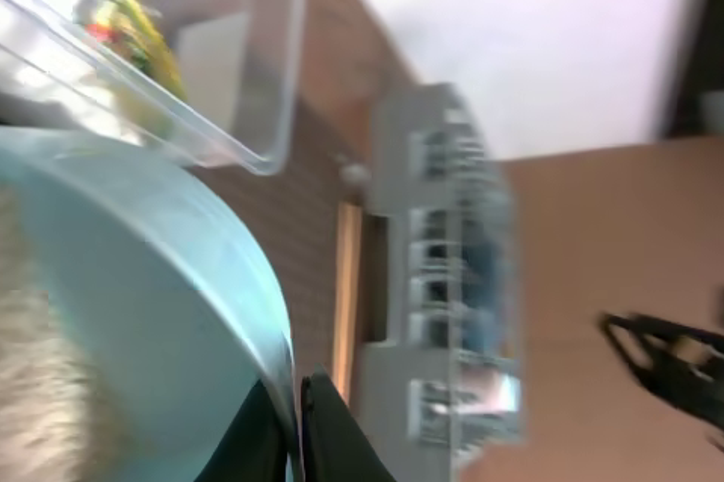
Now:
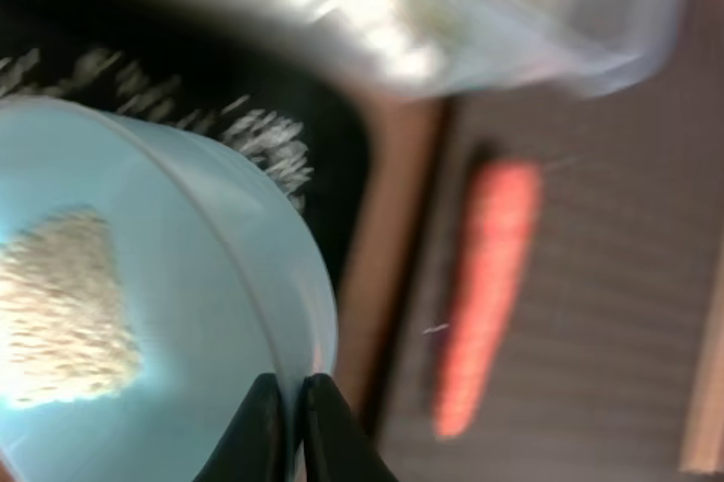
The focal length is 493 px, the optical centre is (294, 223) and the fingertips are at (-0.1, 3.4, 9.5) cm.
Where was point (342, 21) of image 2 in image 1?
[64, 104]
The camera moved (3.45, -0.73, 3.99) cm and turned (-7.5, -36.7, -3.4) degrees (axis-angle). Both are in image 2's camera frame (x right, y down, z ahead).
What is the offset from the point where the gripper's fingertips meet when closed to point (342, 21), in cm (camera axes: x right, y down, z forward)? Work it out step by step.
Same point in image 1: (64, 104)
Lens distortion: small
Without the rotation = (64, 104) rotated by (7.5, 36.7, 3.4) degrees = (403, 39)
Disparity in x = 403 − 342 = 61 px
Pixels from centre = 403 − 294 = 109 px
Depth = (focal length × move right − pixels from centre × move ahead) ÷ disparity = (493 × 3.45 − 109 × 3.99) ÷ 61 = (1700.85 − 434.91) ÷ 61 = 1265.94 ÷ 61 = 20.8 cm
Right of the camera = (x − centre x) × depth ÷ focal length = (342 − 294) × 20.8 ÷ 493 = 2.0 cm
Down from the camera = (y − centre y) × depth ÷ focal length = (21 − 223) × 20.8 ÷ 493 = -8.5 cm
From the fingertips = (right, down, depth) − fingertips = (2.0, -8.5, 20.8) − (-0.1, 3.4, 9.5) = (2.1, -11.9, 11.3) cm
Between the fingers? no
